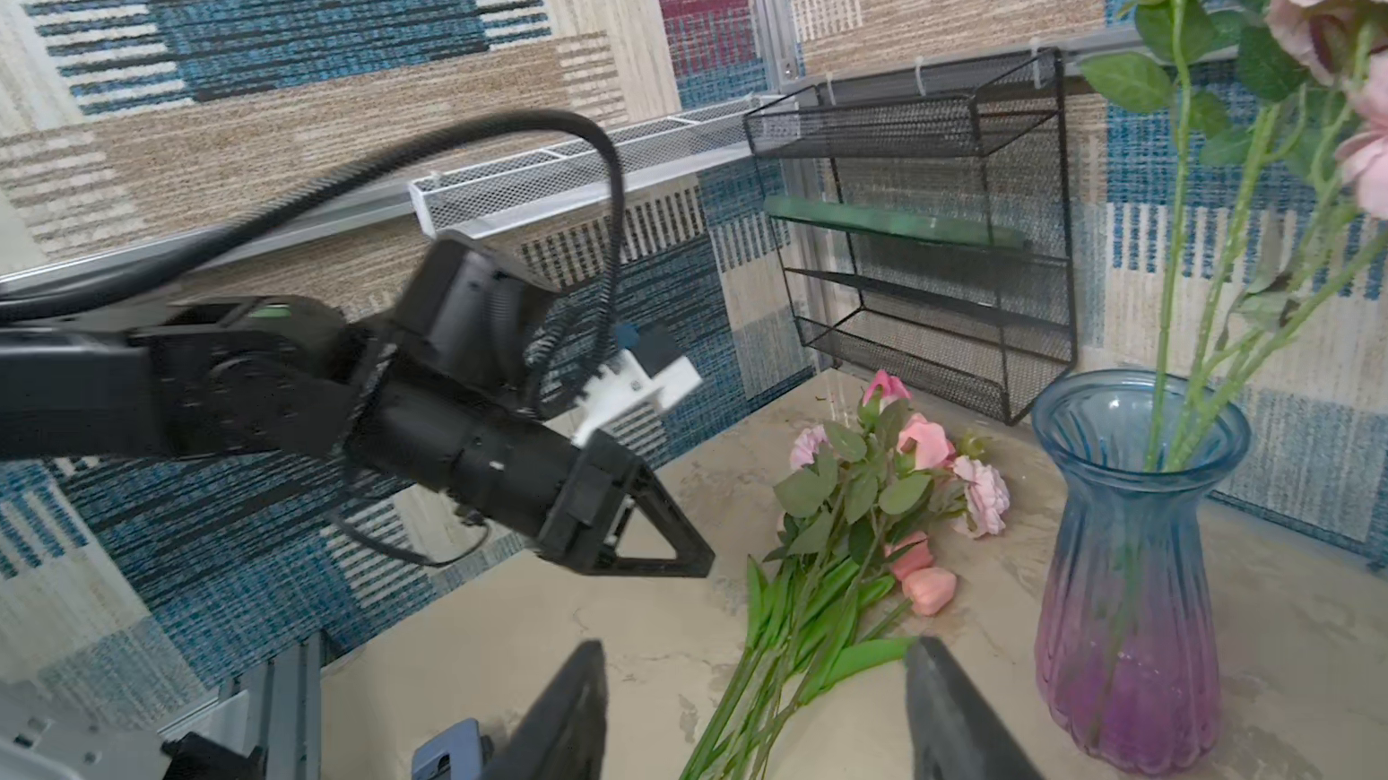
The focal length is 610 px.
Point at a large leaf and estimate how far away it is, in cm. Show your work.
Location: (1130, 79)
Edge pixels: (1089, 59), (1169, 99)
Apparent size = √((1169 − 1089)² + (99 − 59)²) = 89 px
Actual size ≈ 4.9 cm
Distance = focal length × actual size / apparent size = 610 × 4.9 / 89 = 33.6 cm
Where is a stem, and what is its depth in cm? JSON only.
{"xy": [1177, 4], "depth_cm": 34.4}
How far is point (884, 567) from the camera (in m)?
0.536
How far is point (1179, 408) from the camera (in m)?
0.346
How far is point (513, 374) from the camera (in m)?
0.338
